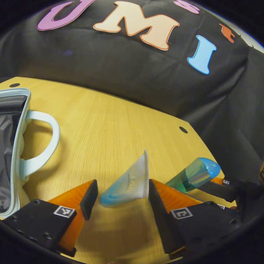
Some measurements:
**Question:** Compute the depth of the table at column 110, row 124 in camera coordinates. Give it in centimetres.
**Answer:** 34.5 centimeters

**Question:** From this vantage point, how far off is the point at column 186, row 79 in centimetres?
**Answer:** 50.7 centimeters

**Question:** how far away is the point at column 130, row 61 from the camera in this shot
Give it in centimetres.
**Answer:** 42.6 centimeters

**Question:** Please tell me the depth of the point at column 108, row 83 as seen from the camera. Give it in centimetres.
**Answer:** 49.0 centimeters

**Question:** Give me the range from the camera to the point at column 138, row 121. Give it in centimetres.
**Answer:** 43.2 centimeters

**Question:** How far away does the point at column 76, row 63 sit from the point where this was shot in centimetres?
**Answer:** 39.2 centimeters

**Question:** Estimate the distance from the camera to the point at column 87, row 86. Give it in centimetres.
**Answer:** 48.7 centimeters

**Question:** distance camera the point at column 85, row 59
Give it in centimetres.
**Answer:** 38.5 centimeters

